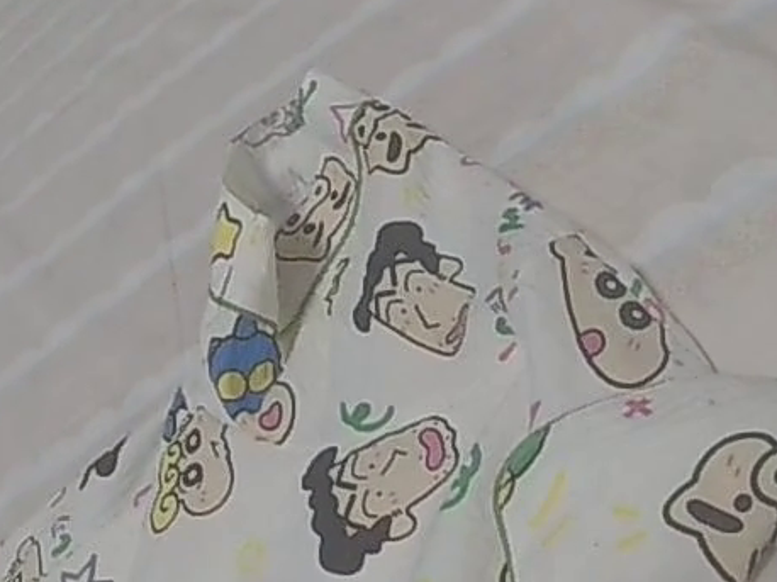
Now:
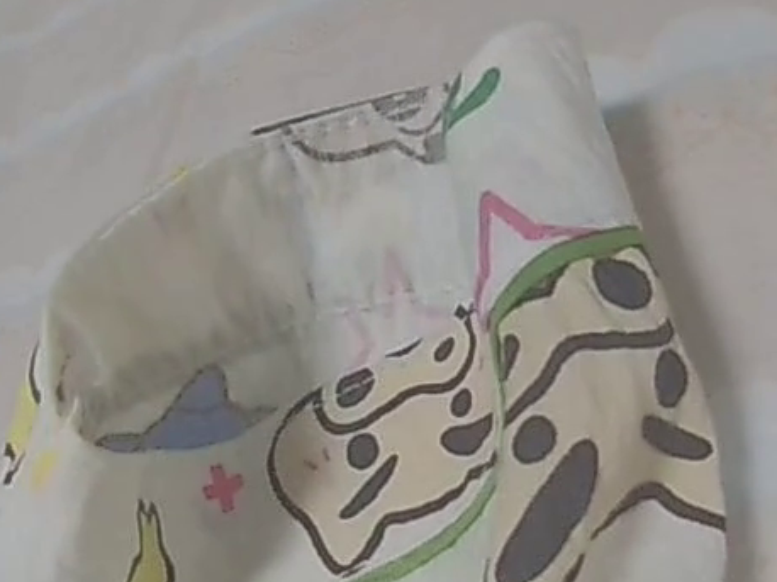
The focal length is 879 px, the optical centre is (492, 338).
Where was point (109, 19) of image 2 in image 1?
[78, 175]
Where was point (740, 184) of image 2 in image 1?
[428, 119]
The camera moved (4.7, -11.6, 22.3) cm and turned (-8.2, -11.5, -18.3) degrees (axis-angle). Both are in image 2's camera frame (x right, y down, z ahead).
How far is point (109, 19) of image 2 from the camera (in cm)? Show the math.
In image 1: (78, 175)
Lens distortion: too large to triangulate
Depth by eye ≈ 30.5 cm
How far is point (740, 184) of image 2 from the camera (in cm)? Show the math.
In image 1: (428, 119)
Lens distortion: small
Corrected for the turn = (428, 119) rotated by (8.2, 11.5, 18.3) degrees = (702, -4)
Parallax in y = -4 - 184 = -188 px
Pixels from centre = -4 - 338 = -342 px
Depth = (focal length × move down - pixels from centre × move ahead) / parallax = (879 × (-11.6) - (-342) × 22.3) / (-188) = (-10196.4 - (-7626.6)) / (-188) = -2569.8 / (-188) = 13.7 cm
